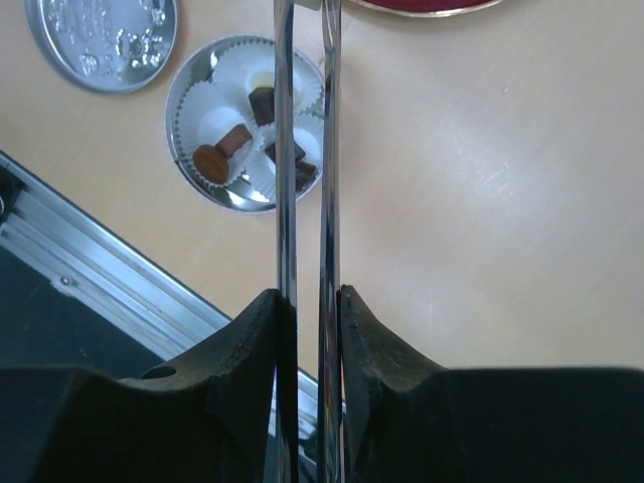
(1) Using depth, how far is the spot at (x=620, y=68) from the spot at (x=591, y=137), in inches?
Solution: 2.2 inches
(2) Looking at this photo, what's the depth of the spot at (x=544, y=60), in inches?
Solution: 12.7 inches
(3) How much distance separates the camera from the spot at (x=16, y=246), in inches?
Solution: 16.5 inches
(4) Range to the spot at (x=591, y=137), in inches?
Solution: 13.2 inches
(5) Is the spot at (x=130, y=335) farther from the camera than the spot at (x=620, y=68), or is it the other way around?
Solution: the spot at (x=130, y=335)
